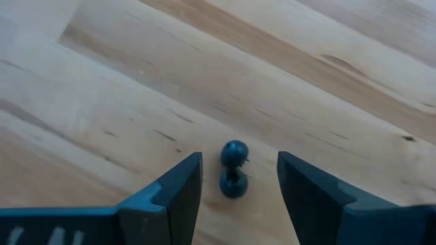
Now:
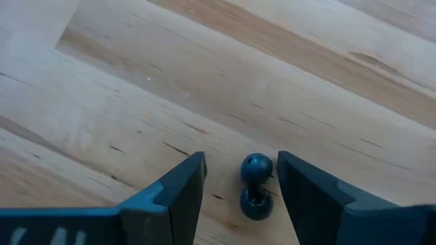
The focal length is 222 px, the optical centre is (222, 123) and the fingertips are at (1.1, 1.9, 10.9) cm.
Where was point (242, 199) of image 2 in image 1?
[221, 179]
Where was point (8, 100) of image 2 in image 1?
[12, 86]
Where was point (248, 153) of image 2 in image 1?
[228, 140]
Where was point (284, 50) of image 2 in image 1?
[264, 51]
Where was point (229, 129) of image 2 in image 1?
[213, 119]
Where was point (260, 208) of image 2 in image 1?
[236, 188]
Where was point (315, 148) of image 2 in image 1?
[289, 137]
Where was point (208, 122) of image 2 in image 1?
[195, 113]
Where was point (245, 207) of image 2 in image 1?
[223, 186]
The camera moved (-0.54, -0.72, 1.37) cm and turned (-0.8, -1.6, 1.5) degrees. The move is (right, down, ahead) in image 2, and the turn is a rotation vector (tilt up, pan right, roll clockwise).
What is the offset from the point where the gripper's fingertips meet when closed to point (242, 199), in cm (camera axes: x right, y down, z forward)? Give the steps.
Match in image 1: (221, 179)
Lens distortion: small
With the camera's turn undone = (221, 179) rotated by (0.8, 1.6, -1.5) degrees = (229, 176)
Parallax in y = 176 − 199 = -23 px
Pixels from centre = 176 − 123 = 53 px
Depth = (focal length × move down − pixels from centre × move ahead) / parallax = (222 × (-0.72) − 53 × 1.37) / (-23) = (-159.84 − 72.61) / (-23) = -232.45 / (-23) = 10.1 cm
Right of the camera = (x − centre x) × depth / focal length = (242 − 222) × 10.1 / 222 = 0.9 cm
Down from the camera = (y − centre y) × depth / focal length = (199 − 123) × 10.1 / 222 = 3.5 cm
From the fingertips = (right, down, depth) − fingertips = (0.9, 3.5, 10.1) − (1.1, 1.9, 10.9) = (-0.2, 1.6, -0.8) cm
Between the fingers? maybe
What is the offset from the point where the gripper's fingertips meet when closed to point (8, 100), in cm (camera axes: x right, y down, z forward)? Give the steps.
Match in image 1: (12, 86)
Lens distortion: small
With the camera's turn undone = (12, 86) rotated by (0.8, 1.6, -1.5) degrees = (22, 89)
Parallax in x = 22 − 8 = 14 px
Pixels from centre = 22 − 222 = -200 px
Depth = (focal length × move right − pixels from centre × move ahead) / parallax = (222 × (-0.54) − (-200) × 1.37) / 14 = (-119.88 − (-274)) / 14 = 154.12 / 14 = 11.0 cm
Right of the camera = (x − centre x) × depth / focal length = (8 − 222) × 11.0 / 222 = -10.6 cm
Down from the camera = (y − centre y) × depth / focal length = (100 − 123) × 11.0 / 222 = -1.1 cm
From the fingertips = (right, down, depth) − fingertips = (-10.6, -1.1, 11.0) − (1.1, 1.9, 10.9) = (-11.7, -3.0, 0.1) cm
Between the fingers? no
